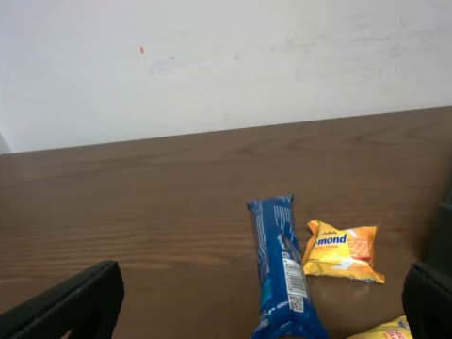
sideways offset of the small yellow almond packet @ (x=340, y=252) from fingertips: right: 7.3 centimetres
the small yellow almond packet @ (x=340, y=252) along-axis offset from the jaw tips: 14.5 centimetres
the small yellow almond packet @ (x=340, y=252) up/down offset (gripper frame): down: 11.7 centimetres
